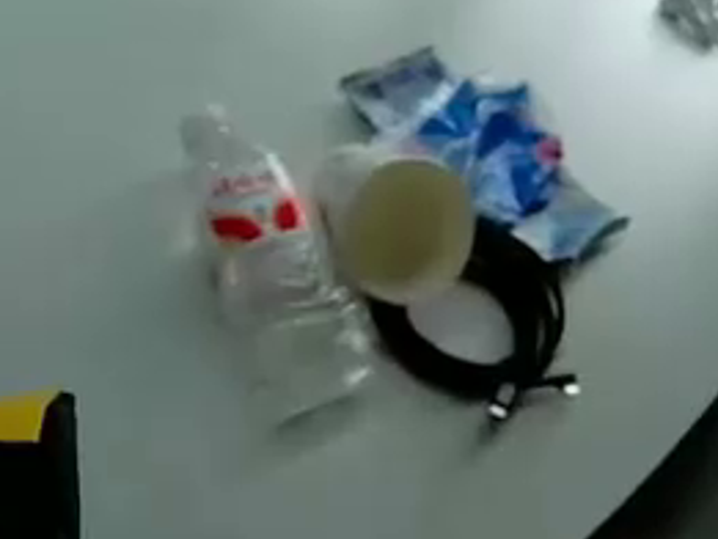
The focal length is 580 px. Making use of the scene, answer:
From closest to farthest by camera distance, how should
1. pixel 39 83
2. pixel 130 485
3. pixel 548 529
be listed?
pixel 130 485, pixel 548 529, pixel 39 83

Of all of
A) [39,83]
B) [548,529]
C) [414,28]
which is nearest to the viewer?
[548,529]

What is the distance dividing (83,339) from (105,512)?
0.086 metres

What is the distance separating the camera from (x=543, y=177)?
402mm

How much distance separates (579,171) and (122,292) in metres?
0.352

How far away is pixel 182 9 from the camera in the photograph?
1.490ft

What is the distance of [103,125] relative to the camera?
13.73 inches

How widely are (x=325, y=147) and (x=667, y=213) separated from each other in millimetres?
288

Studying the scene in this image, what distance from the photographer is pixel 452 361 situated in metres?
0.294

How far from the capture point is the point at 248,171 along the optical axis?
0.281 meters

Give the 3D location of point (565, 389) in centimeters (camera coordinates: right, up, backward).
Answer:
(10.9, -6.8, -29.9)

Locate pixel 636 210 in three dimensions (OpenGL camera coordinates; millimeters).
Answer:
(224, 41, -434)

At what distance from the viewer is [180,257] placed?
1.007 feet

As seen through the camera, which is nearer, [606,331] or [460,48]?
[606,331]

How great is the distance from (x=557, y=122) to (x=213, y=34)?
0.309 metres

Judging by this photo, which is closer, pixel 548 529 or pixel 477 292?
pixel 548 529

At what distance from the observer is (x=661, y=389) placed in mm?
326

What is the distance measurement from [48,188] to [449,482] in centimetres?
27.0

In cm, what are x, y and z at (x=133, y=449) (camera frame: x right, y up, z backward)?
(-9.8, -8.3, -23.8)

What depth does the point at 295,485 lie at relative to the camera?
24.8 cm

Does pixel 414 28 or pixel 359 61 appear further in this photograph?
pixel 414 28

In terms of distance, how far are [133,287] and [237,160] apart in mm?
86

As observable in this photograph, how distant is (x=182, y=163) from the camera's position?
347 mm
